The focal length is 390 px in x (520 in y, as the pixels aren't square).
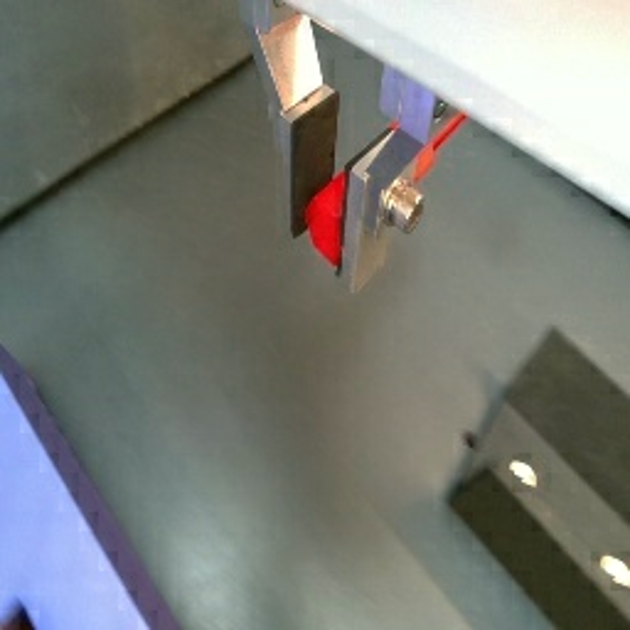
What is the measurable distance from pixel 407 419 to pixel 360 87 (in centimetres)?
22.2

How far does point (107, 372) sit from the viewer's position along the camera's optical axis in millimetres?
209

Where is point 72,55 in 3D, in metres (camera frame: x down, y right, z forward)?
(-0.127, -0.151, 0.245)

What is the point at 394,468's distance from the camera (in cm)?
20.4

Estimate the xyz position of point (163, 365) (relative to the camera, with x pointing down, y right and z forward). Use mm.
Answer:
(20, -80, 214)

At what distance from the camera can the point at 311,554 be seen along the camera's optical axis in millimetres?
183

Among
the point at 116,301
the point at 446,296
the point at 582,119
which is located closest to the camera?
the point at 582,119

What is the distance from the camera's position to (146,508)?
0.184 metres

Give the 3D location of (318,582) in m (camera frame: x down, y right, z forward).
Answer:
(0.093, 0.005, 0.179)

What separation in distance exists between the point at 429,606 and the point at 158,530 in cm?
13.0

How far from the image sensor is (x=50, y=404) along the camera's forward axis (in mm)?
199

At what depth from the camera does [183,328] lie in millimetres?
224

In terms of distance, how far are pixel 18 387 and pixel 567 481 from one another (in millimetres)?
267

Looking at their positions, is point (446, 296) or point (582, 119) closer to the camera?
point (582, 119)

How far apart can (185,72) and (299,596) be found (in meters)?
0.276

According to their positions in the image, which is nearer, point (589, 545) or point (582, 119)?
point (582, 119)

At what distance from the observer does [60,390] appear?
202mm

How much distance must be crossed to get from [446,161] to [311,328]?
16.1 cm

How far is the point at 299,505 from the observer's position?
0.192m

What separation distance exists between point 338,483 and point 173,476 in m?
0.083

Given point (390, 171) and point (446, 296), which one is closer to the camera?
point (390, 171)

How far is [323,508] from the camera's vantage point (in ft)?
0.631

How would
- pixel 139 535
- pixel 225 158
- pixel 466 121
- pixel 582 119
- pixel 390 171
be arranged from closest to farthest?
pixel 582 119 < pixel 390 171 < pixel 139 535 < pixel 225 158 < pixel 466 121
